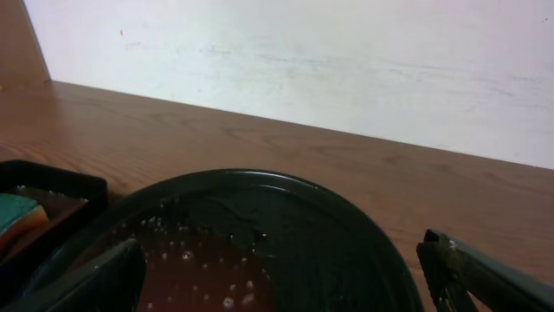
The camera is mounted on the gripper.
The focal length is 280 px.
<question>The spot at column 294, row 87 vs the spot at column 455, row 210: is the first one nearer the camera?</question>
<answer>No</answer>
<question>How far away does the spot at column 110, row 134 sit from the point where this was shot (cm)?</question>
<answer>56.6 cm</answer>
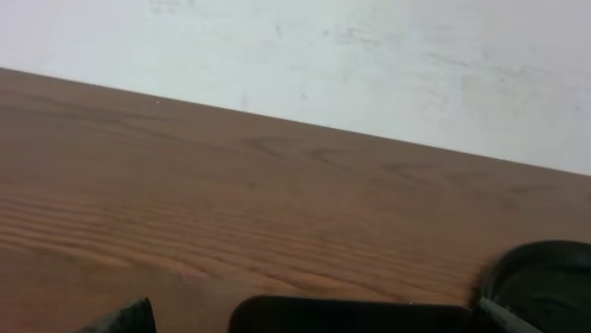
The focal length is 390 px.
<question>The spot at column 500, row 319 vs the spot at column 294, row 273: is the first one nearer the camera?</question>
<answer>Yes</answer>
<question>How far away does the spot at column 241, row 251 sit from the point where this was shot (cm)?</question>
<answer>34.0 cm</answer>
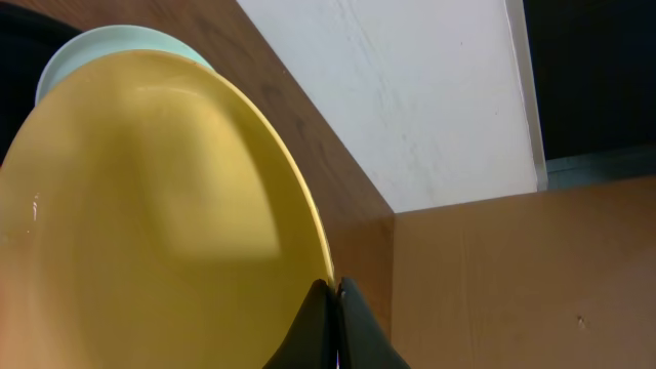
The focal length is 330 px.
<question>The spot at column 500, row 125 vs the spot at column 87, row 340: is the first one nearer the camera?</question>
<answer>No</answer>
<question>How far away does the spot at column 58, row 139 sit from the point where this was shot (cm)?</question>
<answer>13.9 cm</answer>
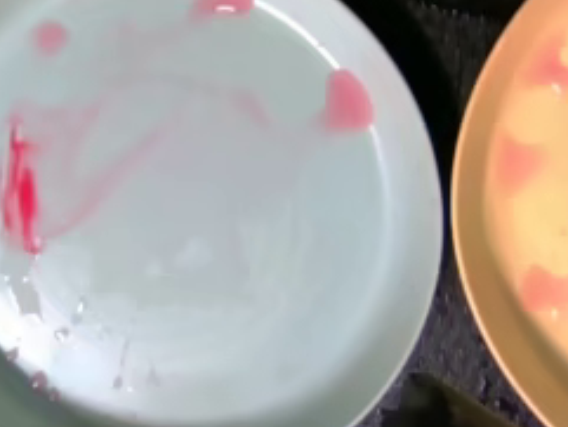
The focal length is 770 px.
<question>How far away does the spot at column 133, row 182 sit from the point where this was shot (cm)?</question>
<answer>26.4 cm</answer>
